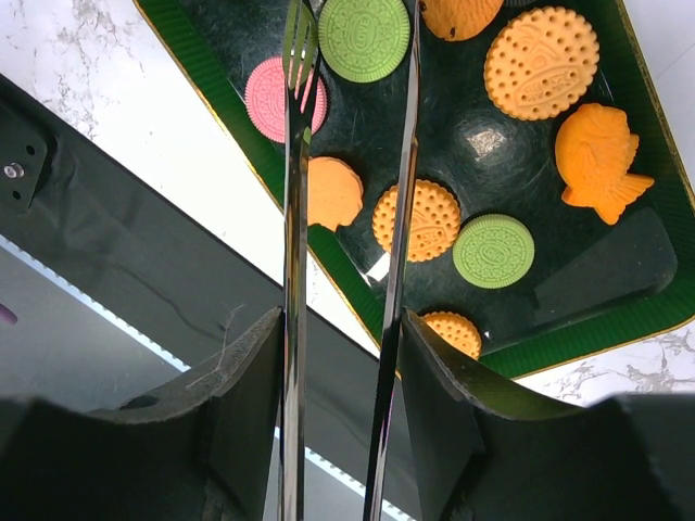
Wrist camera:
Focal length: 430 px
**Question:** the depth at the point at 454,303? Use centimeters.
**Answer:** 26.8 cm

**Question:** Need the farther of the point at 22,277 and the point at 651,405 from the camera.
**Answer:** the point at 22,277

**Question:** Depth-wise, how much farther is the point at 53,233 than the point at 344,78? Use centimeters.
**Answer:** 8.8 cm

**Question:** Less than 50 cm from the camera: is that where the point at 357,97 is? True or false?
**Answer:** true

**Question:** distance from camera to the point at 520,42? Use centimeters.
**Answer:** 18.8 cm

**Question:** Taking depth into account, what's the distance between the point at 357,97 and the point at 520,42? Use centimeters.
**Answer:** 8.1 cm

